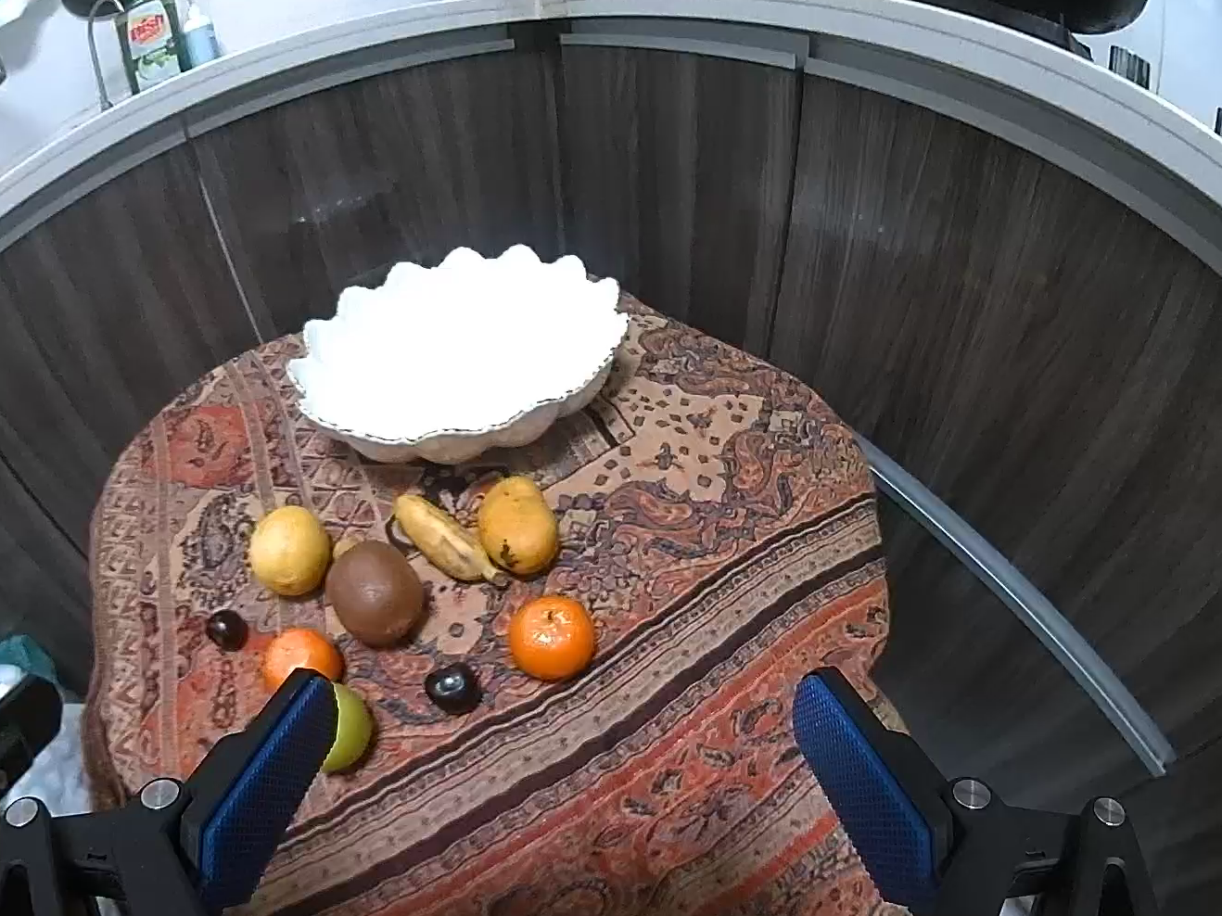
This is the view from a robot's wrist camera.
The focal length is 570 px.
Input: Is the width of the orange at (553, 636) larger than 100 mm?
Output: Nope.
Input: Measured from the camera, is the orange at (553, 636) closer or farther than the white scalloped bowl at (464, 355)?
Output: Closer.
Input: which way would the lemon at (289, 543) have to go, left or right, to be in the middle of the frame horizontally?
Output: Right.
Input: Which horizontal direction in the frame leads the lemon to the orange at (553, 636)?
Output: Right.
